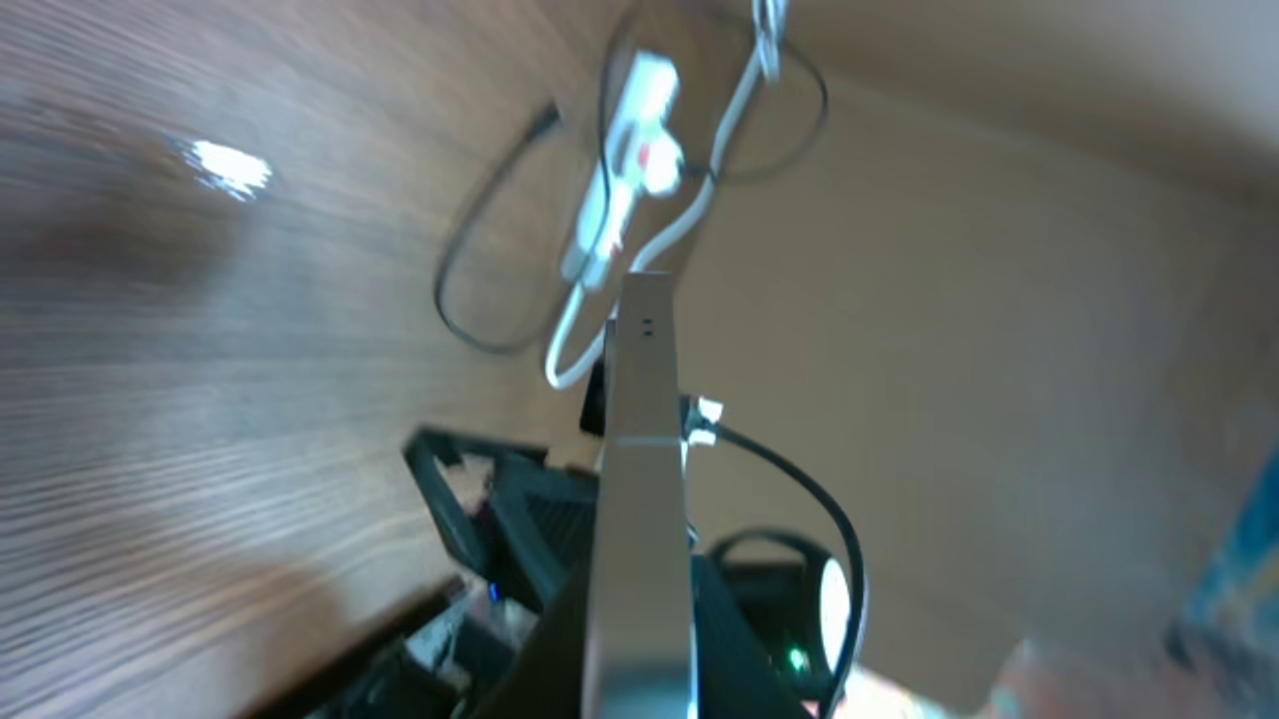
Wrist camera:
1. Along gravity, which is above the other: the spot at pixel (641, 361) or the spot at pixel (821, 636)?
The spot at pixel (821, 636)
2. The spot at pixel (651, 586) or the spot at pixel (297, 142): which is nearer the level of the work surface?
The spot at pixel (297, 142)
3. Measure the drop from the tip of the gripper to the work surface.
22.7 cm
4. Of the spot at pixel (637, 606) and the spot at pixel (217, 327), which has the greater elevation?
The spot at pixel (637, 606)
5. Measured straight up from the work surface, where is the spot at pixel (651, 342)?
21.2 cm
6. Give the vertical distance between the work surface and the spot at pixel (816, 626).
28.6 cm
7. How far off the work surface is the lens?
23.8 cm
